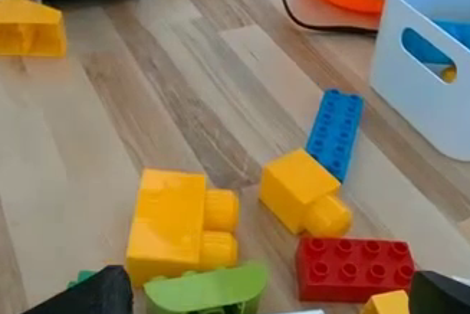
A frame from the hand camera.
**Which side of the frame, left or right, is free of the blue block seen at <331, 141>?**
left

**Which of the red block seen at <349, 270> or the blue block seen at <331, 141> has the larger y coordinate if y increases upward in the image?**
the blue block

